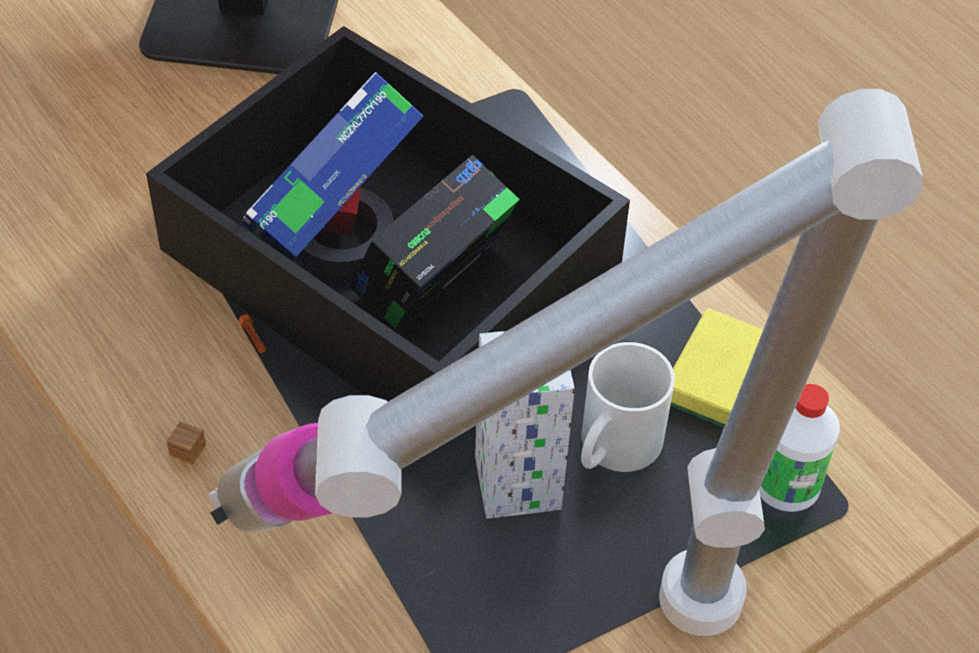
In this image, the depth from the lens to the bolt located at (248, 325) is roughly 1.8 m.
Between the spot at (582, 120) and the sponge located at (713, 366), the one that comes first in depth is the sponge located at (713, 366).
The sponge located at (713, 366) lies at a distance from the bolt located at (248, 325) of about 0.5 m.
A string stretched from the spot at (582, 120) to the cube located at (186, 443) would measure 1.6 m.
